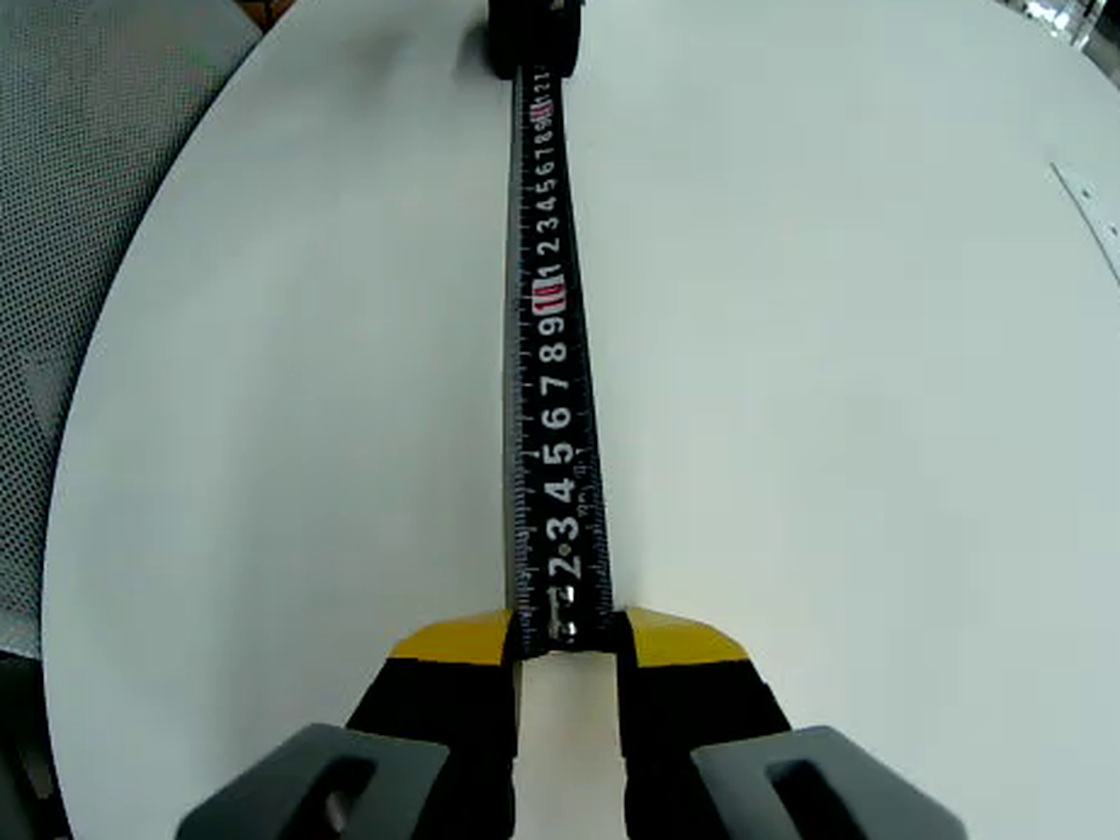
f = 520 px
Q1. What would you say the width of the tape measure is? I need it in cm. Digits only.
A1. 2.2

